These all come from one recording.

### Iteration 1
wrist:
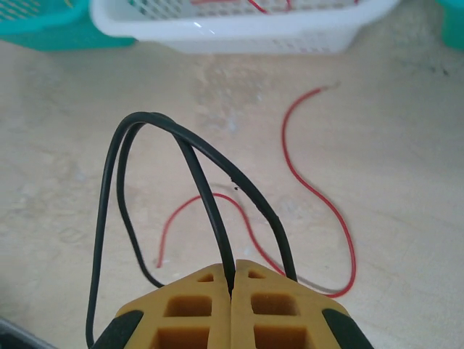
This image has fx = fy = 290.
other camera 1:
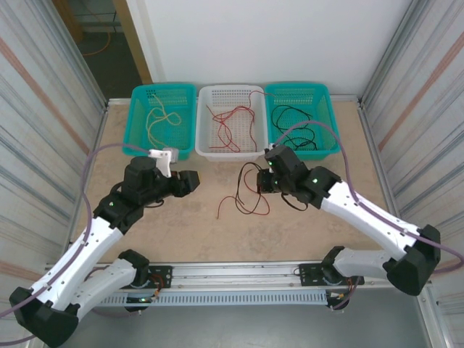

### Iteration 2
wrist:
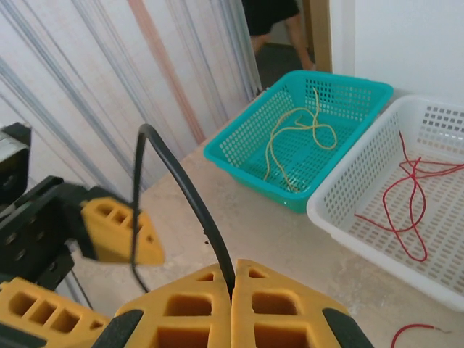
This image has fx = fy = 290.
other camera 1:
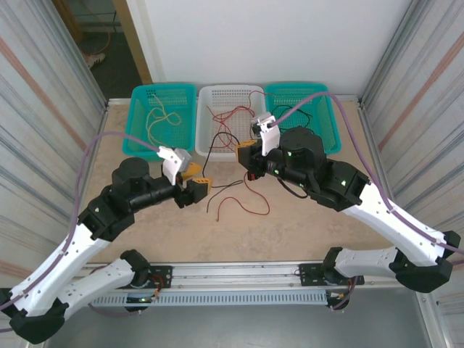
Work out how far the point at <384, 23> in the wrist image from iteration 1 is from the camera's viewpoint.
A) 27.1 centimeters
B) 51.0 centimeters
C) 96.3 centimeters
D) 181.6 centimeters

A

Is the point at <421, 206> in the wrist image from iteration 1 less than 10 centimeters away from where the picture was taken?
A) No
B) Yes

A

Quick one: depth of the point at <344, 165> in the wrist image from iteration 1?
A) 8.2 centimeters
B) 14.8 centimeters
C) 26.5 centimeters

C

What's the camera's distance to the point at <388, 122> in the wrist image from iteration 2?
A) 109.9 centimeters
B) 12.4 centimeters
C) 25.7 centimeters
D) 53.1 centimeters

D

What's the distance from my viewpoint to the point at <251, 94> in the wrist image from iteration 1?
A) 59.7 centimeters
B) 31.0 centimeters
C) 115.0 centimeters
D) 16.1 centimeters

B

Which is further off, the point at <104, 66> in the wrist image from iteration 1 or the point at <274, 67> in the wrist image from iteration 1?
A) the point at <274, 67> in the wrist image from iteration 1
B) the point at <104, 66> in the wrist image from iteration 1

B

